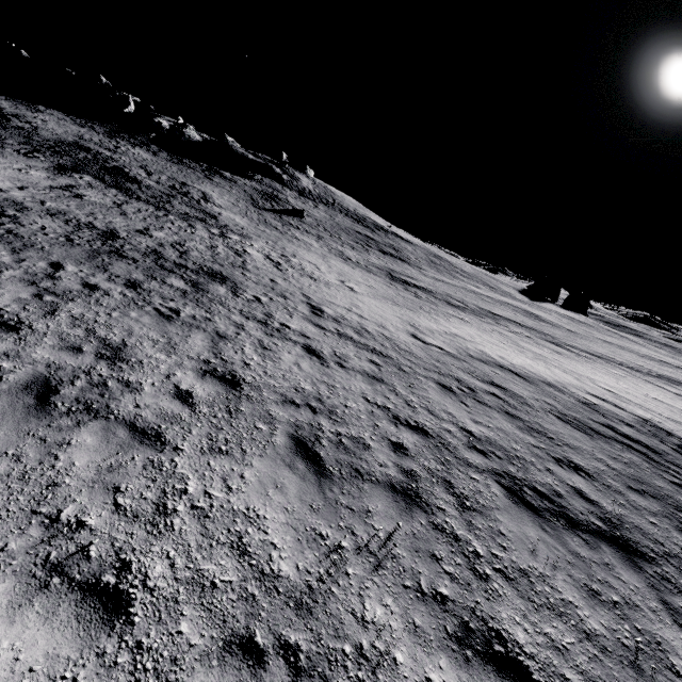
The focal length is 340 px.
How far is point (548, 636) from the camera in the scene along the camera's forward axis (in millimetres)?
4066

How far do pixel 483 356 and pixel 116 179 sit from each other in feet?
103

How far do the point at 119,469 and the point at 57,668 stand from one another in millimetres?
2010

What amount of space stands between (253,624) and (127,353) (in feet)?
17.8

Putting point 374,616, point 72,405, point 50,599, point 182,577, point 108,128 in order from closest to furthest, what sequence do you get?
point 50,599 < point 182,577 < point 374,616 < point 72,405 < point 108,128

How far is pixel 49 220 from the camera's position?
47.2ft

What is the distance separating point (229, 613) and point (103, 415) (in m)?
3.35

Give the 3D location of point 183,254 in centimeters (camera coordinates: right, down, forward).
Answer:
(-736, -407, 1597)

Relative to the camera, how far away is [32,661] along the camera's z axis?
2.55m

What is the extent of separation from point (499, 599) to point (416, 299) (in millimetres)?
21914

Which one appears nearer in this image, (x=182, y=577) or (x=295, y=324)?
(x=182, y=577)

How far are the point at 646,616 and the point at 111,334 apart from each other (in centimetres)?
1031

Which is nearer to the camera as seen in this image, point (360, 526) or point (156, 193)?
point (360, 526)

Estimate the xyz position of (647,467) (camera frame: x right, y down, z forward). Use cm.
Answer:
(845, 348, 941)

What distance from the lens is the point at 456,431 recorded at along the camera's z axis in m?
7.89

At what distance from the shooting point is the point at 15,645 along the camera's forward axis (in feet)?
8.51

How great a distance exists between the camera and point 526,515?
19.6ft

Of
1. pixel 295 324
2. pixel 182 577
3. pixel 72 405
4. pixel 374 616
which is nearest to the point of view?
pixel 182 577

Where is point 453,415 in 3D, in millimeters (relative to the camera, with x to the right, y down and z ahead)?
(2849, 1877, 8641)

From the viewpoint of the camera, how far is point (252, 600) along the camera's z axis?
3.41m

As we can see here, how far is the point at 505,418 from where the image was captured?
953 centimetres

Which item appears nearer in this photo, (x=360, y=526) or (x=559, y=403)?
(x=360, y=526)

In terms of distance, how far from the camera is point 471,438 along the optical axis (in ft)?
25.2
